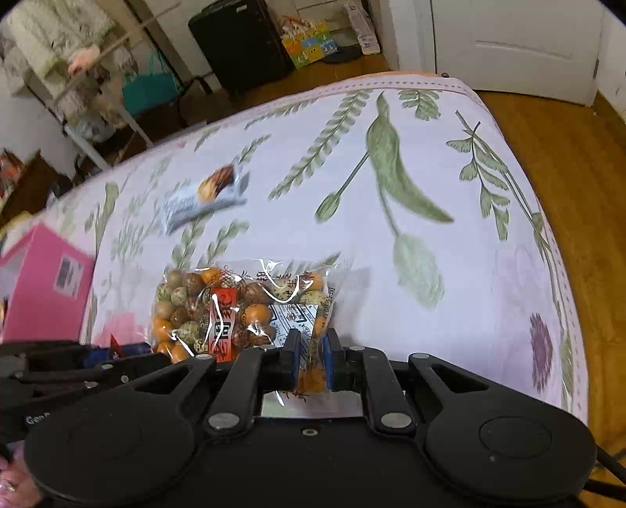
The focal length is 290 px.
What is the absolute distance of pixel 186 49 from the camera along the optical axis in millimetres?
1150

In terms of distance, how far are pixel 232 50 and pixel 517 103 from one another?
1.298m

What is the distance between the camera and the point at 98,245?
0.337 m

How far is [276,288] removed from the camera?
17.3cm

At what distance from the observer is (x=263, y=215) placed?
0.251 meters

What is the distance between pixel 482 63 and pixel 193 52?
1415 millimetres

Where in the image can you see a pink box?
(43,281)

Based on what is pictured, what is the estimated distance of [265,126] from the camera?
32.3 cm

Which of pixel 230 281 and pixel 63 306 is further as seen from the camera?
pixel 63 306

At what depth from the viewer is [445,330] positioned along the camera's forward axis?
16.6cm

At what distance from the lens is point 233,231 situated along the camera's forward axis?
10.04 inches

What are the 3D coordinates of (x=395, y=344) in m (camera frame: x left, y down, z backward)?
(-0.054, 0.045, -0.172)

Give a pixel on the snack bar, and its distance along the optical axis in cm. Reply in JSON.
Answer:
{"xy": [206, 198], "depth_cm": 25.8}

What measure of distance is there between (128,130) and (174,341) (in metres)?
1.603

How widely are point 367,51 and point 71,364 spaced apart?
1.659m

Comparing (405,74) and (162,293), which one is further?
(405,74)

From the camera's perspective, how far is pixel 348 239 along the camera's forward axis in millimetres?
213

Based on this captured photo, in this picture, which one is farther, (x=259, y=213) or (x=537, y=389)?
(x=259, y=213)

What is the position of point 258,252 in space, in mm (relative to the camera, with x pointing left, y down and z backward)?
(40, -16, -235)
